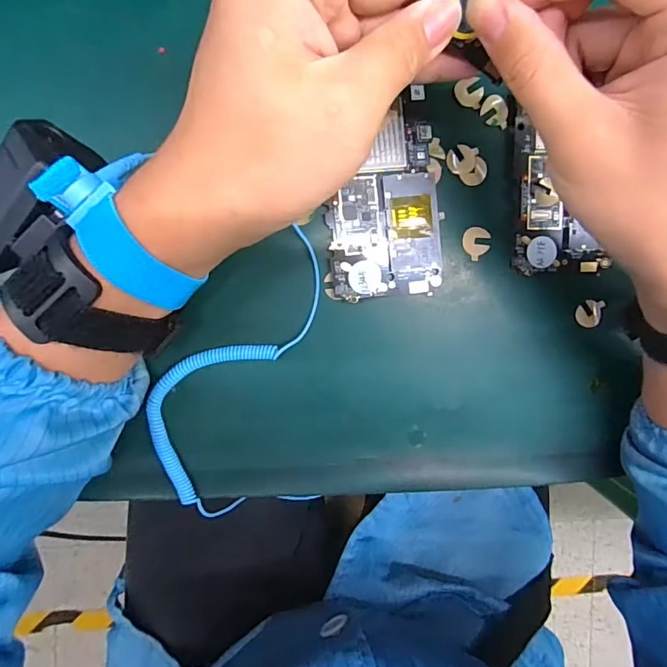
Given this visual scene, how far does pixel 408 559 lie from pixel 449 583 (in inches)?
1.75

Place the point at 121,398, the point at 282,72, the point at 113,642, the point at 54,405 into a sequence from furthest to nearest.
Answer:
the point at 113,642 > the point at 121,398 > the point at 54,405 > the point at 282,72

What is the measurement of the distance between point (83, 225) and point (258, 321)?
0.368ft

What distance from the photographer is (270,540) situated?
0.445 metres

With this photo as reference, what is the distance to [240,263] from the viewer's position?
0.269 m

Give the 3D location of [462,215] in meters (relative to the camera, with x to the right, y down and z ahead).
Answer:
(0.082, -0.074, 0.274)

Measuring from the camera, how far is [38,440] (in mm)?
197

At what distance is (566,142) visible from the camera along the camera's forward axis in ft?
0.526

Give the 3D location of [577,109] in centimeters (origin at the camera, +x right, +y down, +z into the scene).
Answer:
(8.9, -8.1, 15.4)

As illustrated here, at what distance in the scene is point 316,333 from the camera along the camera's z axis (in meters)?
0.279

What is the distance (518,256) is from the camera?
274 millimetres

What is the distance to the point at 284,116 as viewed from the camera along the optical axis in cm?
14.8

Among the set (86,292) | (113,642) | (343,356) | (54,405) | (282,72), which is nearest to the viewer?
(282,72)

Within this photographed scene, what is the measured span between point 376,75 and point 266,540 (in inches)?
16.17

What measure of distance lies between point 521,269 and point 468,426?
0.106 metres

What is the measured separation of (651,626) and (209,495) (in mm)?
278

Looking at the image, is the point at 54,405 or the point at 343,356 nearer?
the point at 54,405

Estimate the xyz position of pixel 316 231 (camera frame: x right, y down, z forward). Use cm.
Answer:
(-0.8, -6.1, 26.7)

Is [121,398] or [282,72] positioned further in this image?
[121,398]

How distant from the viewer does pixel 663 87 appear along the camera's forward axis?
5.38 inches

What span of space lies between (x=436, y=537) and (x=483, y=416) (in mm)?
234

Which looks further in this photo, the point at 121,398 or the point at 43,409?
the point at 121,398

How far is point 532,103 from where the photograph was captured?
0.534ft
